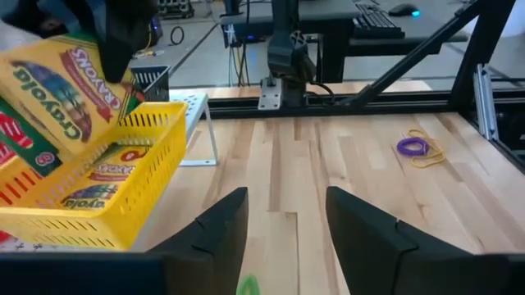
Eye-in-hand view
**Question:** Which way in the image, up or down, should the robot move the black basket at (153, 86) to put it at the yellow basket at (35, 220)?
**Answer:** Down

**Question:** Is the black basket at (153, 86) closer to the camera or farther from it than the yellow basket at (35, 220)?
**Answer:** Farther

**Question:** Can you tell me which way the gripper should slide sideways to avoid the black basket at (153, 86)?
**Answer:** Right

